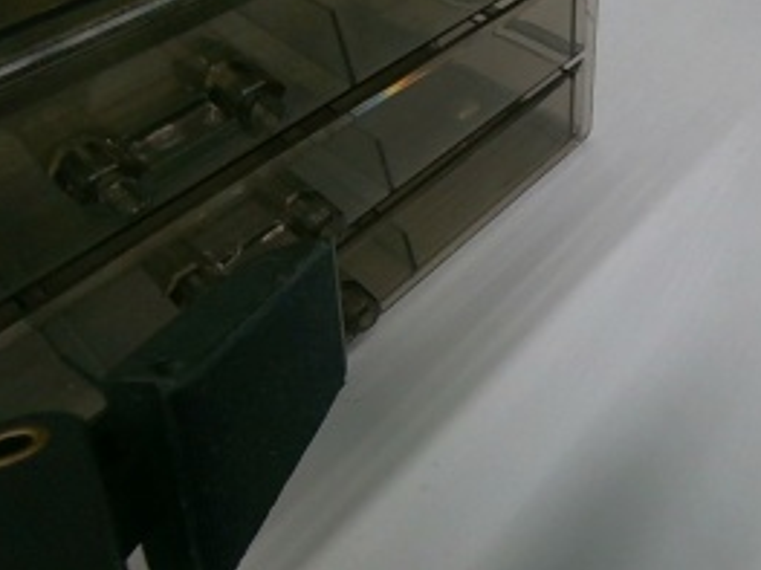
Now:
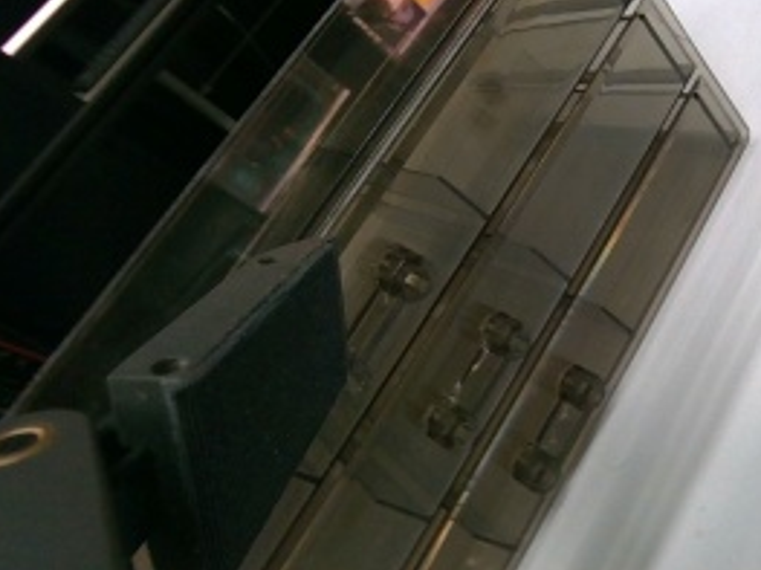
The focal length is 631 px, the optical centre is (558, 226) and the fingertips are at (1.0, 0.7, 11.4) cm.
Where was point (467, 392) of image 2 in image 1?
[235, 265]
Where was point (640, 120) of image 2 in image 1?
[508, 77]
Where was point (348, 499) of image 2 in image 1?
[30, 346]
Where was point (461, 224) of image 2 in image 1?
[322, 78]
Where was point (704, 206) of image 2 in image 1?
[524, 181]
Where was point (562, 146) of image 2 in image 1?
[428, 71]
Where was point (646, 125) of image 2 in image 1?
[511, 84]
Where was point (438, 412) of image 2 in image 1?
[198, 275]
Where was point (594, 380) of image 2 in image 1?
[370, 301]
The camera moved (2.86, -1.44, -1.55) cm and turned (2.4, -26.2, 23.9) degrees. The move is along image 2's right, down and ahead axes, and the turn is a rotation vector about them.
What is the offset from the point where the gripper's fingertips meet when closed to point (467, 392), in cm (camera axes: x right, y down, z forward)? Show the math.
Match in image 1: (235, 265)
Lens distortion: small
With the camera's turn undone = (235, 265) rotated by (-2.4, 26.2, -23.9) degrees = (583, 345)
Disparity in x = 583 - 467 = 116 px
Pixels from centre = 583 - 558 = 25 px
Depth = (focal length * move right - pixels from centre * move ahead) / disparity = (631 * 2.86 - 25 * (-1.55)) / 116 = (1804.66 - (-38.75)) / 116 = 1843.41 / 116 = 15.9 cm
Right of the camera = (x - centre x) * depth / focal length = (467 - 558) * 15.9 / 631 = -2.3 cm
Down from the camera = (y - centre y) * depth / focal length = (392 - 226) * 15.9 / 631 = 4.2 cm
Offset = (right, down, depth) - fingertips = (-2.3, 4.2, 15.9) - (1.0, 0.7, 11.4) = (-3.3, 3.5, 4.5) cm
Is that point where the fingertips would close? no
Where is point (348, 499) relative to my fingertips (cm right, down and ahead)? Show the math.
Match in image 1: (30, 346)
Lens distortion: small
With the camera's turn undone = (30, 346) rotated by (-2.4, 26.2, -23.9) degrees = (469, 461)
Disparity in x = 469 - 348 = 121 px
Pixels from centre = 469 - 558 = -89 px
Depth = (focal length * move right - pixels from centre * move ahead) / disparity = (631 * 2.86 - (-89) * (-1.55)) / 121 = (1804.66 - 137.95) / 121 = 1666.71 / 121 = 13.8 cm
Right of the camera = (x - centre x) * depth / focal length = (348 - 558) * 13.8 / 631 = -4.6 cm
Down from the camera = (y - centre y) * depth / focal length = (499 - 226) * 13.8 / 631 = 6.0 cm
Offset = (right, down, depth) - fingertips = (-4.6, 6.0, 13.8) - (1.0, 0.7, 11.4) = (-5.6, 5.3, 2.4) cm
Is that point where the fingertips would close? no
